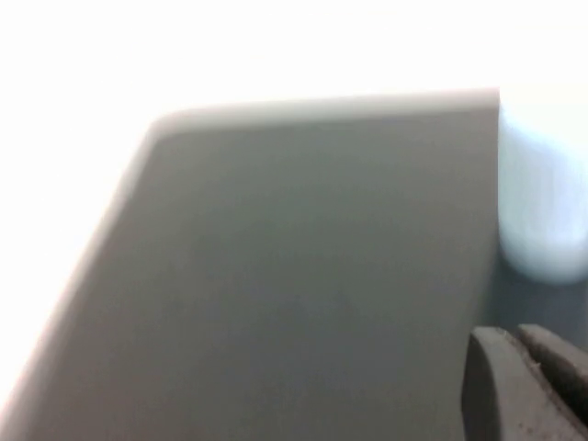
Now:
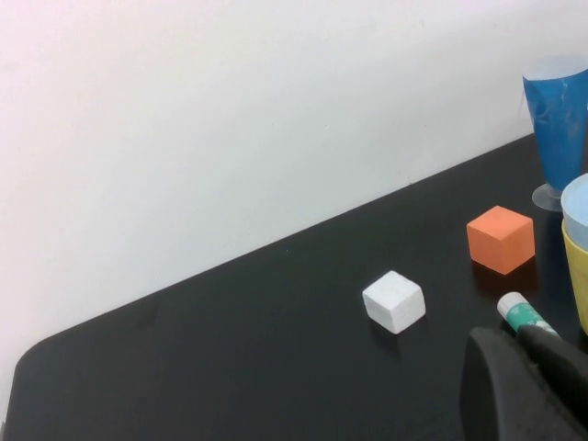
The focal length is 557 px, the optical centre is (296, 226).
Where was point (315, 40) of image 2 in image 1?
out of view
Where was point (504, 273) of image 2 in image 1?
out of view
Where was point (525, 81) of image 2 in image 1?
out of view
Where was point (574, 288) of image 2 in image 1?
out of view
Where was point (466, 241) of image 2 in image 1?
out of view
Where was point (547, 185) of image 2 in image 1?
out of view
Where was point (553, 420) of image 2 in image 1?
on the gripper
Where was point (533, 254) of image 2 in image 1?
out of view
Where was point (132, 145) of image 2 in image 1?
out of view
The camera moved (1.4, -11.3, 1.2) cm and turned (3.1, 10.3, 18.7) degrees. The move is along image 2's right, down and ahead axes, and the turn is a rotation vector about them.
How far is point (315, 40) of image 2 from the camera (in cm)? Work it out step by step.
In image 1: out of view, so can't triangulate
Depth ≈ 55.6 cm
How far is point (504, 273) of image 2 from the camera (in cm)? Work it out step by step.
In image 1: out of view, so can't triangulate
Depth ≈ 47.6 cm
